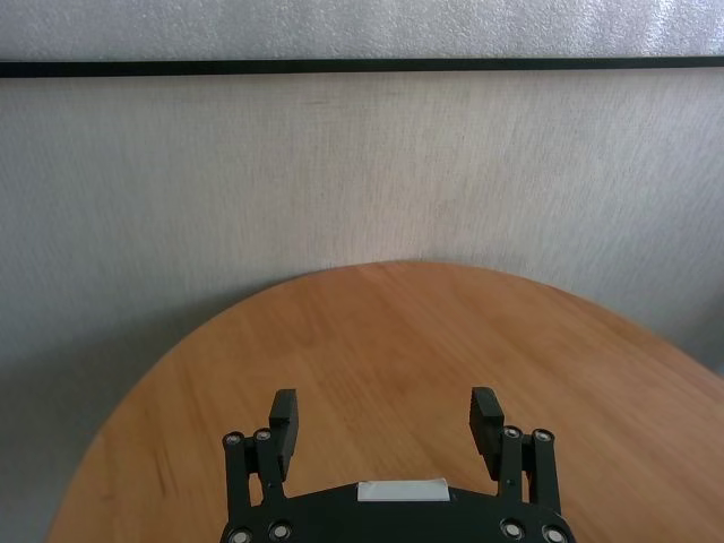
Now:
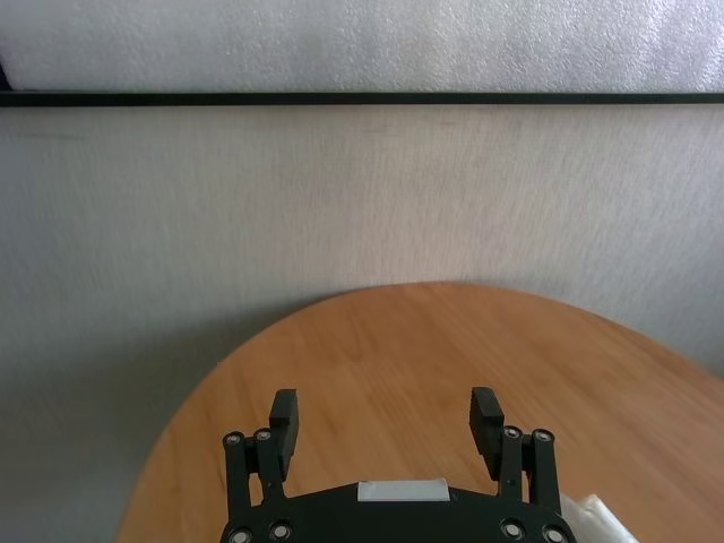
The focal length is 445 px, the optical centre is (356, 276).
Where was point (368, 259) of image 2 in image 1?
[318, 241]
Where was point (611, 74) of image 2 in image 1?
[557, 38]
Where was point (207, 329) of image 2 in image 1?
[151, 323]
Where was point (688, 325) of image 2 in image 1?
[641, 293]
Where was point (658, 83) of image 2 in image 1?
[604, 47]
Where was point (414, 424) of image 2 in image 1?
[369, 409]
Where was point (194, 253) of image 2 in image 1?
[129, 242]
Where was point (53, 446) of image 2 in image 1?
out of view
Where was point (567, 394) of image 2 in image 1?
[524, 368]
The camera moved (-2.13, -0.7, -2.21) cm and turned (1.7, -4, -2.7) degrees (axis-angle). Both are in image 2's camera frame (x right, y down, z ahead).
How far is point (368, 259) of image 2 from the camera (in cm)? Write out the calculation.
Same point in image 1: (318, 241)
Lens distortion: small
With the camera's turn undone = (318, 241) rotated by (-1.7, 4, 2.7) degrees = (351, 253)
Disparity in x = 351 - 368 = -17 px
Pixels from centre = 351 - 356 = -5 px
Depth = (focal length * move right - pixels from centre * move ahead) / disparity = (445 * (-2.13) - (-5) * (-2.21)) / (-17) = (-947.85 - 11.05) / (-17) = -958.9 / (-17) = 56.4 cm
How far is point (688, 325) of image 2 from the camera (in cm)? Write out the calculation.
Same point in image 1: (641, 293)
Lens distortion: small
With the camera's turn undone = (641, 293) rotated by (-1.7, 4, 2.7) degrees = (686, 322)
Disparity in y = 322 - 325 = -3 px, too small to triangulate
Estimated depth ≈ 75.9 cm
